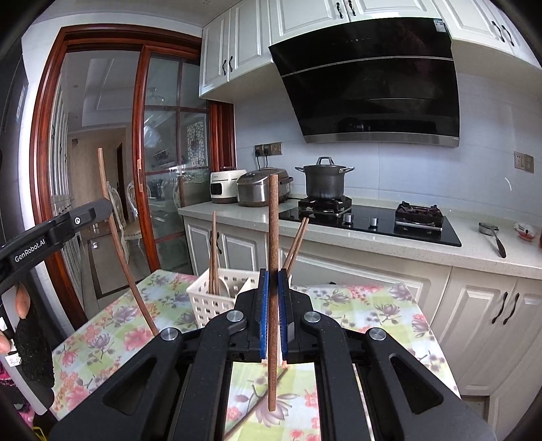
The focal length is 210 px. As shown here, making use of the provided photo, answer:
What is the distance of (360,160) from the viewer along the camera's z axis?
1103 millimetres

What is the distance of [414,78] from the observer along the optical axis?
0.59m

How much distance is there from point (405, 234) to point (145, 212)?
1.48m

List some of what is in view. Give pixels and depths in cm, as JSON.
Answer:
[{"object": "white basket", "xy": [203, 302], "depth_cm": 28.9}]

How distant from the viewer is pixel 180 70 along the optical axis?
125.8 centimetres

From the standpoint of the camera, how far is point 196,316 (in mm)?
301

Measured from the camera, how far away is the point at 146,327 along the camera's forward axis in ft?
1.23

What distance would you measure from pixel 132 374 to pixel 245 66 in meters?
1.39

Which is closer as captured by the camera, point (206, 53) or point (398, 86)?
point (398, 86)

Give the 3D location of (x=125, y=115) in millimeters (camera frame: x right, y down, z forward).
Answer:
(-3309, -2450, 3374)

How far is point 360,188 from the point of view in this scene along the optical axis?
3.768ft

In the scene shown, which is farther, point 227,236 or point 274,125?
point 274,125

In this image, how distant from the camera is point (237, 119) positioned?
1.62 meters

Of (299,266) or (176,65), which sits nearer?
(299,266)

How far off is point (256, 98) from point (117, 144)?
481.8 cm

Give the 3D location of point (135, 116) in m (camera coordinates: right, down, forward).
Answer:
(-0.939, -0.738, 1.067)

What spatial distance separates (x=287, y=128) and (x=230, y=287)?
1.28 metres

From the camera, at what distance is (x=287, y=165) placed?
1.43 meters
